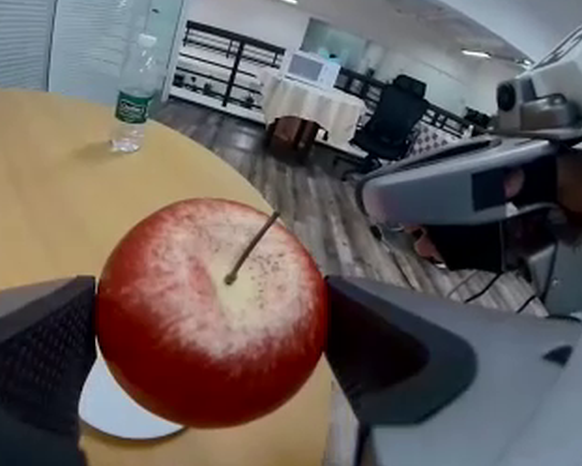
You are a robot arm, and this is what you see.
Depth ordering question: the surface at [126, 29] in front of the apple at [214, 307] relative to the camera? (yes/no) No
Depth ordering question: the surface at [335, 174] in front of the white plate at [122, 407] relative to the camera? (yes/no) No
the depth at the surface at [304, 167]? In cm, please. Roughly 272.7cm from the viewpoint.
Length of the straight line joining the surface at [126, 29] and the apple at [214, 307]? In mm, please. It's about 2013mm.
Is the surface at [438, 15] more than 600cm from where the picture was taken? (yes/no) No
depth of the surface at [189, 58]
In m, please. The surface at [189, 58] sits about 2.846m away.
